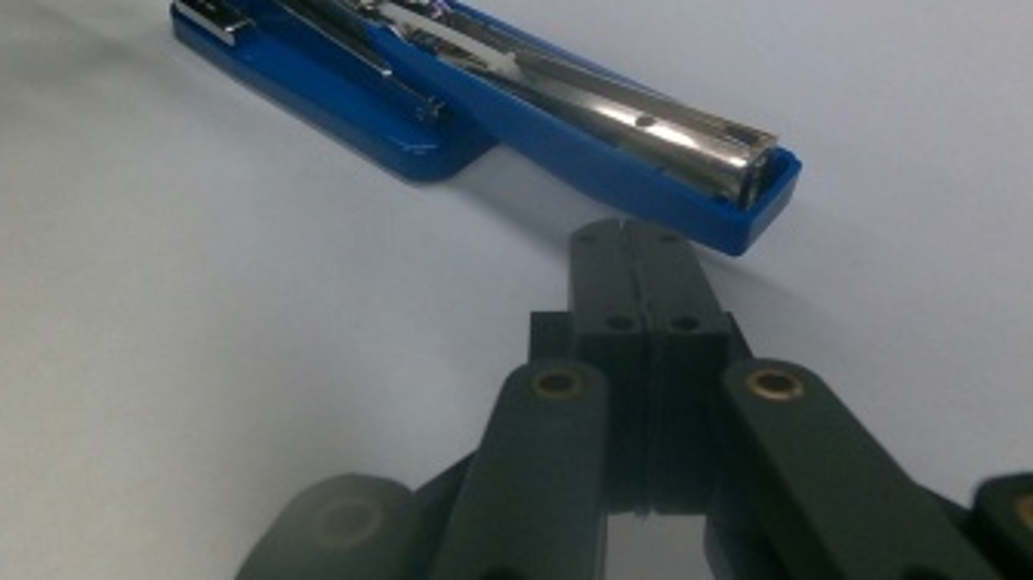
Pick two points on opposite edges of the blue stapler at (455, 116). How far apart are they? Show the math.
True span ≈ 4.5 cm
Edge pixels: (426, 180), (499, 23)
Span in the image = √((499 - 426)² + (180 - 23)²) = 173 px
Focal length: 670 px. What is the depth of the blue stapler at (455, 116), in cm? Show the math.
Depth = focal length · true span / span in the image = 670 · 4.5 / 173 = 17.4 cm
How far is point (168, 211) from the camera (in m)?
0.18
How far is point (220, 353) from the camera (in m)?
0.15
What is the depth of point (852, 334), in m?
0.15
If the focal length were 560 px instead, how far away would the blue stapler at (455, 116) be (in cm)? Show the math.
Depth = focal length · true span / span in the image = 560 · 4.5 / 173 = 14.6 cm
